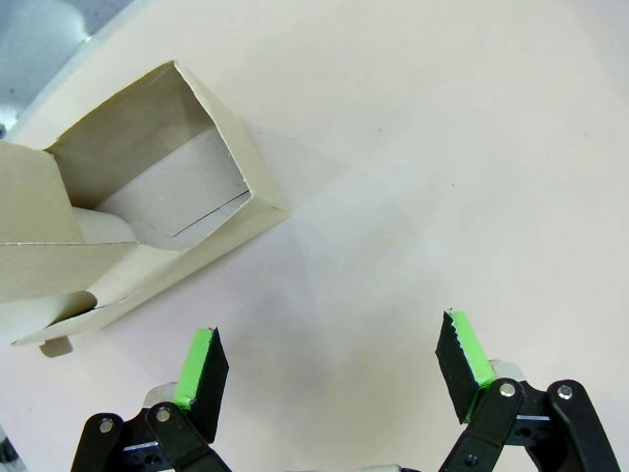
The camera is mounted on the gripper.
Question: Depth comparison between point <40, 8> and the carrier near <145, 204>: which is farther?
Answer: point <40, 8>

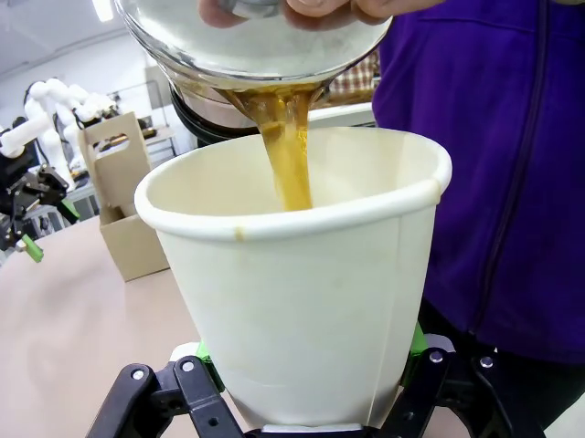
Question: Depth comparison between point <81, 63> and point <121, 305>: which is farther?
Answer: point <81, 63>

